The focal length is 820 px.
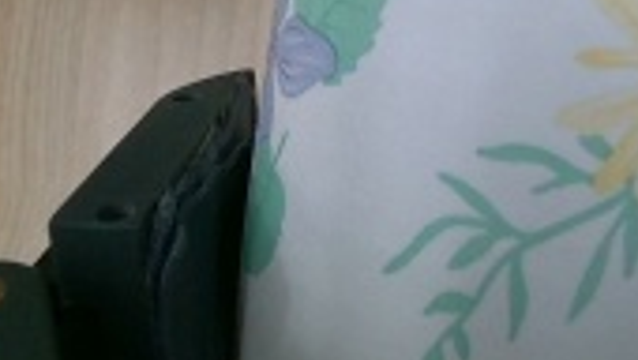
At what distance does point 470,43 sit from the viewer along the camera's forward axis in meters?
0.062

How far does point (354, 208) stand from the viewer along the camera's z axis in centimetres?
7.0

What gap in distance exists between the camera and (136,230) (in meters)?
0.069

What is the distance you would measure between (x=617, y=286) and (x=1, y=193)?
0.576 ft

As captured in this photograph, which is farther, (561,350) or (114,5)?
(114,5)

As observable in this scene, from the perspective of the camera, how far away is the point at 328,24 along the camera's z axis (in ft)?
0.228

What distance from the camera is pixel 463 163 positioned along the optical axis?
65 millimetres

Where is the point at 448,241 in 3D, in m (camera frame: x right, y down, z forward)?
(0.011, 0.005, 0.067)

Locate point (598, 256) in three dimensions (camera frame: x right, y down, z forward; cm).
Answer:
(2.3, 0.6, 6.4)

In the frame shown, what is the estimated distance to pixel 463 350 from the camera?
68mm

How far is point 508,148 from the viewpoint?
0.063 meters

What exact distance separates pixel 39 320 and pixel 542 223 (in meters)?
0.040

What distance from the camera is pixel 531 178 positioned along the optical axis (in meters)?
0.063

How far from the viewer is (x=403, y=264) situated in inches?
2.70

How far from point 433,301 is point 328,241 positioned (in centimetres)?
1.1

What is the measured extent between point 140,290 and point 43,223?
14.5cm

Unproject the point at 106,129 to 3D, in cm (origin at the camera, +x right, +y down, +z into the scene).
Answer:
(-5.0, -1.3, 20.7)

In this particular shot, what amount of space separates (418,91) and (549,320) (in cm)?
2.1

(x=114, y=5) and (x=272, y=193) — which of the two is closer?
(x=272, y=193)
